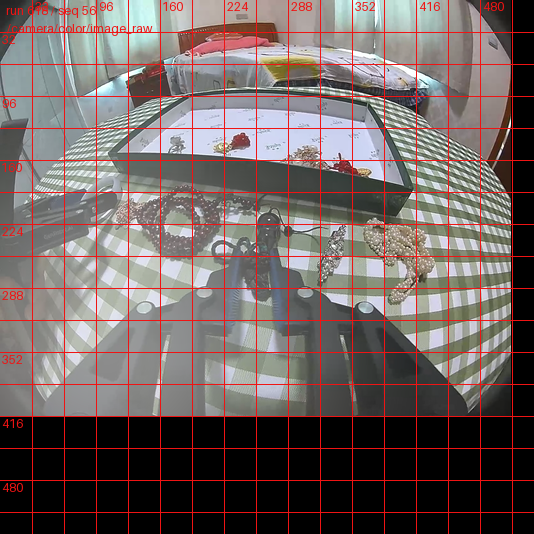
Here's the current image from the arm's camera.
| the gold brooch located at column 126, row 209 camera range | 6.5 inches. |
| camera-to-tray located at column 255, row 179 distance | 6.3 inches. |
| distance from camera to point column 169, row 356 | 1.7 inches. |
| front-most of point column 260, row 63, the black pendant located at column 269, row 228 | The black pendant located at column 269, row 228. |
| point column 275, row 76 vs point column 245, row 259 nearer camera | Point column 245, row 259. |
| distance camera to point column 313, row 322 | 2.3 inches. |
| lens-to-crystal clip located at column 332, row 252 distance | 4.8 inches. |
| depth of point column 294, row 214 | 6.1 inches. |
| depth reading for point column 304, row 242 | 5.4 inches. |
